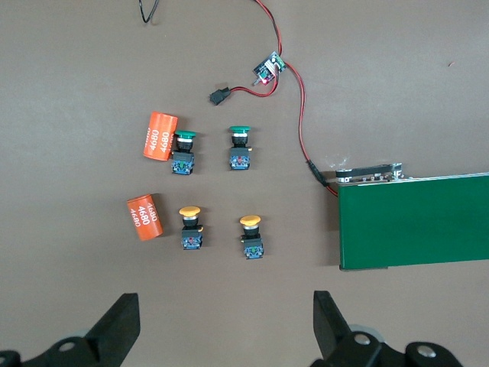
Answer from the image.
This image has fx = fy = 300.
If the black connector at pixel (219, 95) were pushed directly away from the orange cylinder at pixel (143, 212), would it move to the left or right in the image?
right
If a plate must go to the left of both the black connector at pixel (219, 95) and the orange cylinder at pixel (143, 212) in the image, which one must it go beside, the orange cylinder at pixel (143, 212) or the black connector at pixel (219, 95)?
the orange cylinder
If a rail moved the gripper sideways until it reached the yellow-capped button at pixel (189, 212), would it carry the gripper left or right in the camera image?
left
